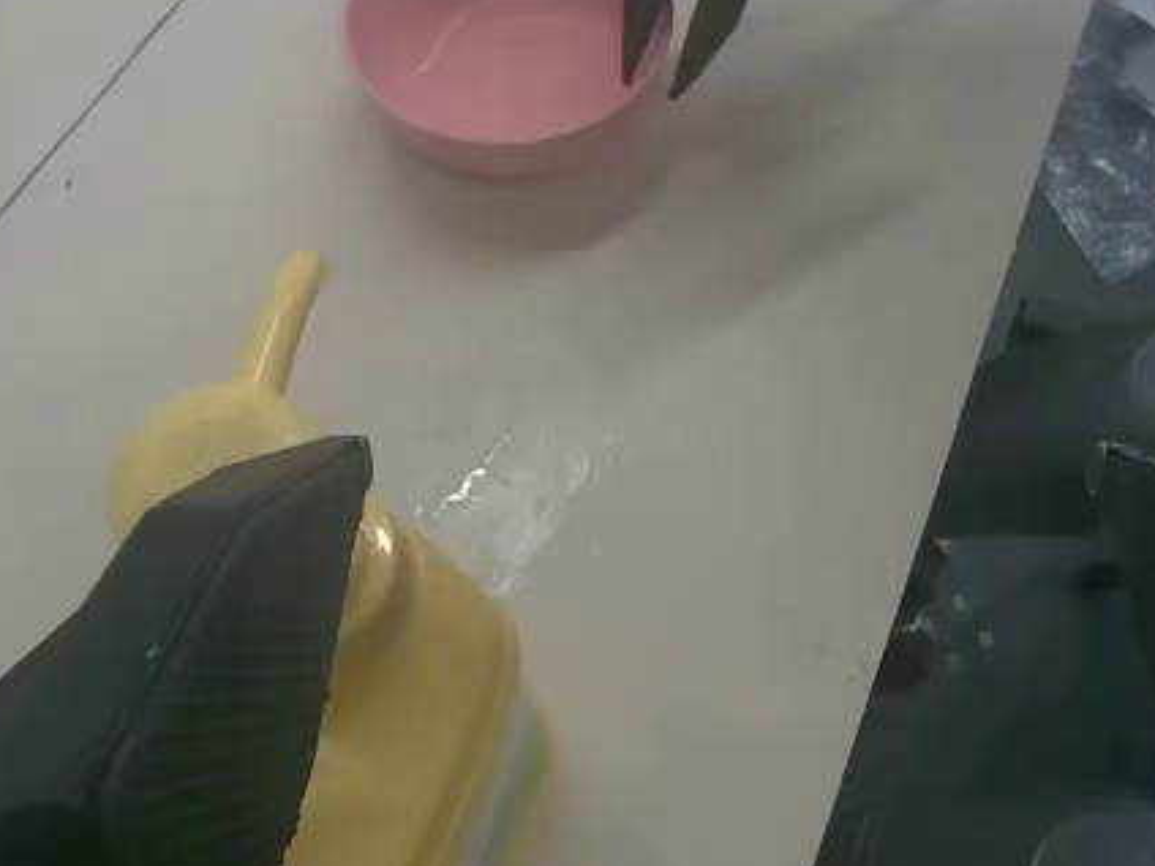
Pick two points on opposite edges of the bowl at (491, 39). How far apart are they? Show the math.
True span ≈ 12.7 cm
Edge pixels: (347, 39), (668, 39)
Apparent span = 668 − 347 = 321 px
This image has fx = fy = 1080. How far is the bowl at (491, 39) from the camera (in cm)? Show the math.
Distance = focal length × true span / apparent span = 1080 × 12.7 / 321 = 42.7 cm
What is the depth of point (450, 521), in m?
0.368
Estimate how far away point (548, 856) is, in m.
0.316
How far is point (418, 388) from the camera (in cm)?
39.1
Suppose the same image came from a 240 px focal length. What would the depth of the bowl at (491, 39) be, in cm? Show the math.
Distance = focal length × true span / apparent span = 240 × 12.7 / 321 = 9.5 cm
